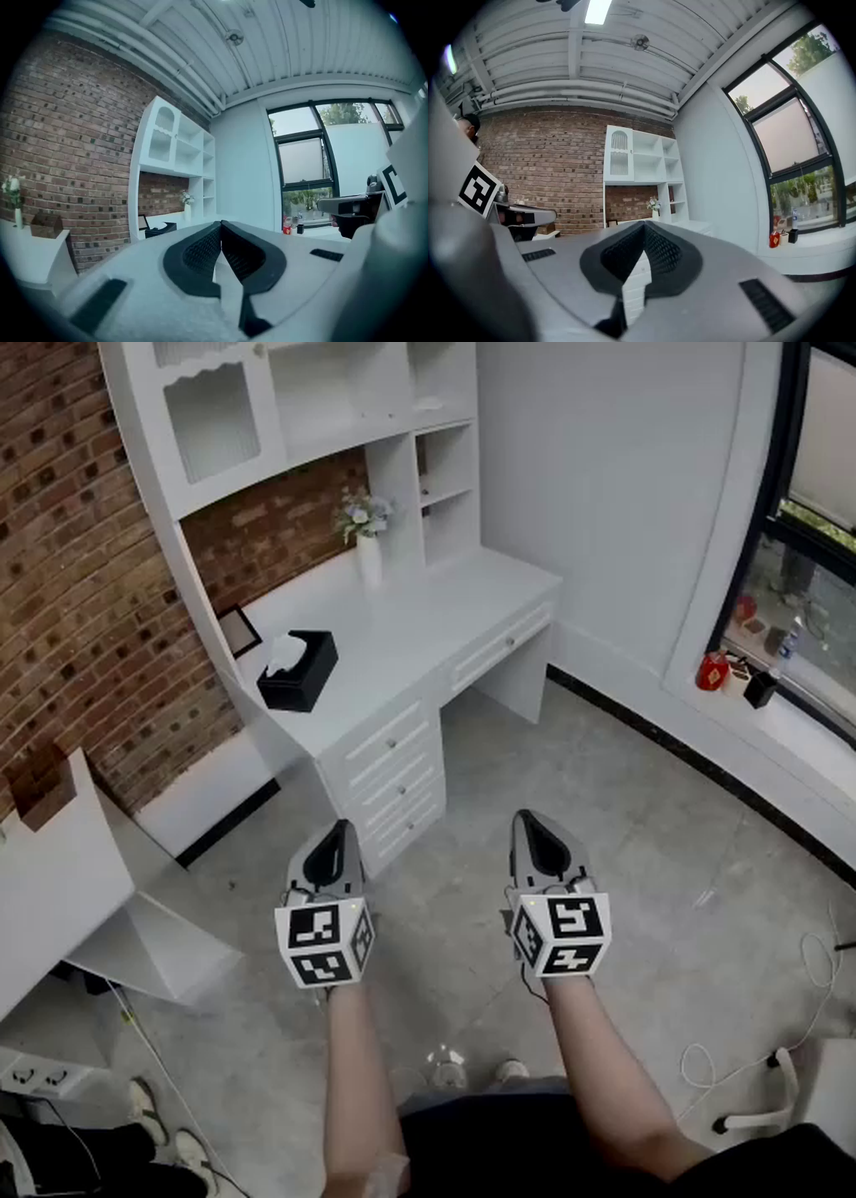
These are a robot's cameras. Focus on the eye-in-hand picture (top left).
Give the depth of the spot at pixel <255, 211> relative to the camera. About 1.28 m.
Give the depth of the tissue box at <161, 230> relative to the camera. About 0.48 m.
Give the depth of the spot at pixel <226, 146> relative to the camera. About 1.70 m.
